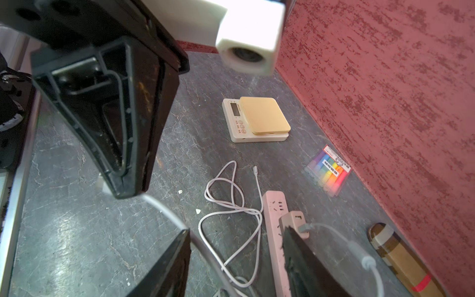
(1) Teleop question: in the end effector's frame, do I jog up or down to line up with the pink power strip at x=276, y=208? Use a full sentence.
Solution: In the gripper frame, pointing straight at the pink power strip at x=276, y=208 requires the gripper to move down.
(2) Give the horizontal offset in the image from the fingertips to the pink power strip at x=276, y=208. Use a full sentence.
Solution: Laterally, the pink power strip at x=276, y=208 lies away from the gripper tips by 0.080 m right.
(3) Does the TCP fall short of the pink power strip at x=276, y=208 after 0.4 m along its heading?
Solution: No
